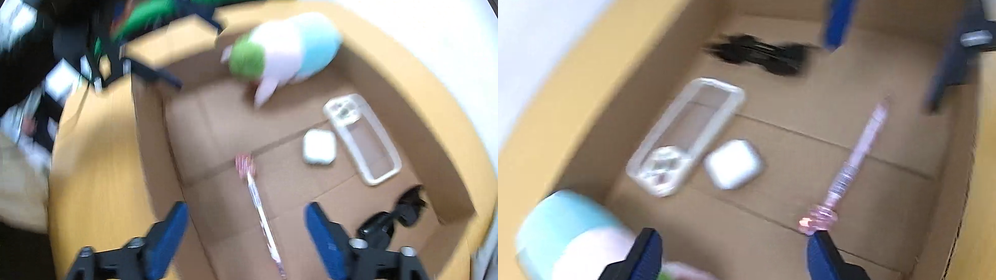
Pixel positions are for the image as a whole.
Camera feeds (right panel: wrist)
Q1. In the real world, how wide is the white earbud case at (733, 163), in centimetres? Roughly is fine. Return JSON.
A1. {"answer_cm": 5}

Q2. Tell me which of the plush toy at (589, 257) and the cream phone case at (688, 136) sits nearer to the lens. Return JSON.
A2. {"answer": "plush toy"}

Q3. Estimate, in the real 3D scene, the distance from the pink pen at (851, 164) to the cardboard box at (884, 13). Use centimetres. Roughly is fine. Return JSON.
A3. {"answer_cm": 19}

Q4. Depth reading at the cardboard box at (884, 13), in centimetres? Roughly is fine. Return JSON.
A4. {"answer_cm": 31}

